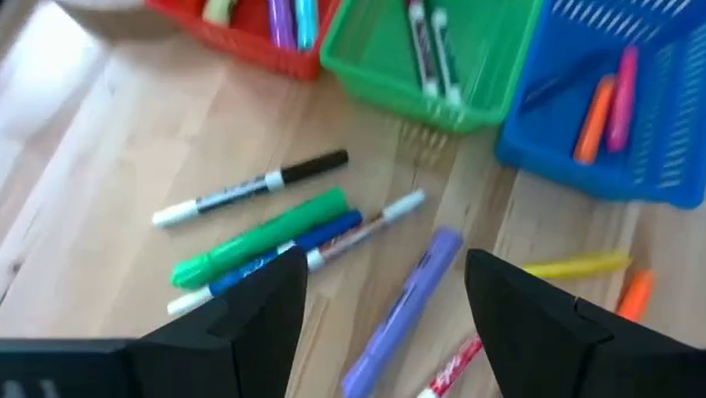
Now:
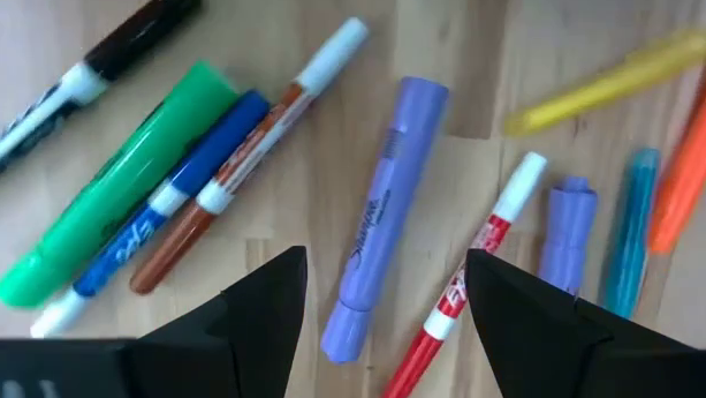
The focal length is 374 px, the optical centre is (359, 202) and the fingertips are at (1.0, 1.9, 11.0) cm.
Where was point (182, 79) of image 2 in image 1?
[325, 192]
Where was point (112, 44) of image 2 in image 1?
[297, 167]
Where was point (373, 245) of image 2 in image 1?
[398, 317]
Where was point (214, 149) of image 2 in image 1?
[326, 232]
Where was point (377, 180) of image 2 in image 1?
[410, 278]
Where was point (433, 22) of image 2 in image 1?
[463, 205]
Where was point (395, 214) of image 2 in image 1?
[417, 302]
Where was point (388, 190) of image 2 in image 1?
[415, 286]
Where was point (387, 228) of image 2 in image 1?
[409, 311]
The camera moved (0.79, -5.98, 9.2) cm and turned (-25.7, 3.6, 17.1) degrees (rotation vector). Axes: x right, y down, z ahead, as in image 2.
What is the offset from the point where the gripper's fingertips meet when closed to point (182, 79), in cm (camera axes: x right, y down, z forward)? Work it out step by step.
Same point in image 1: (325, 192)
Lens distortion: small
Without the rotation = (325, 192) rotated by (25.7, -3.6, -17.1) degrees = (267, 28)
Disparity in x = 267 - 182 = 85 px
Pixels from centre = 267 - 359 = -92 px
Depth = (focal length × move right - pixels from centre × move ahead) / disparity = (374 × 0.79 - (-92) × 9.2) / 85 = (295.46 - (-846.4)) / 85 = 1141.86 / 85 = 13.4 cm
Right of the camera = (x - centre x) × depth / focal length = (182 - 359) × 13.4 / 374 = -6.3 cm
Down from the camera = (y - centre y) × depth / focal length = (79 - 202) × 13.4 / 374 = -4.4 cm
Offset = (right, down, depth) - fingertips = (-6.3, -4.4, 13.4) - (1.0, 1.9, 11.0) = (-7.3, -6.3, 2.4) cm
Between the fingers? no
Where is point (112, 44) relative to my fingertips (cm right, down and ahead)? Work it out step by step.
Same point in image 1: (297, 167)
Lens distortion: small
Without the rotation = (297, 167) rotated by (25.7, -3.6, -17.1) degrees = (225, 7)
Disparity in x = 225 - 112 = 113 px
Pixels from centre = 225 - 359 = -134 px
Depth = (focal length × move right - pixels from centre × move ahead) / disparity = (374 × 0.79 - (-134) × 9.2) / 113 = (295.46 - (-1232.8)) / 113 = 1528.26 / 113 = 13.5 cm
Right of the camera ≈ -9.1 cm
Down from the camera ≈ -5.8 cm
Offset = (right, down, depth) - fingertips = (-9.1, -5.8, 13.5) - (1.0, 1.9, 11.0) = (-10.1, -7.7, 2.5) cm
Between the fingers? no
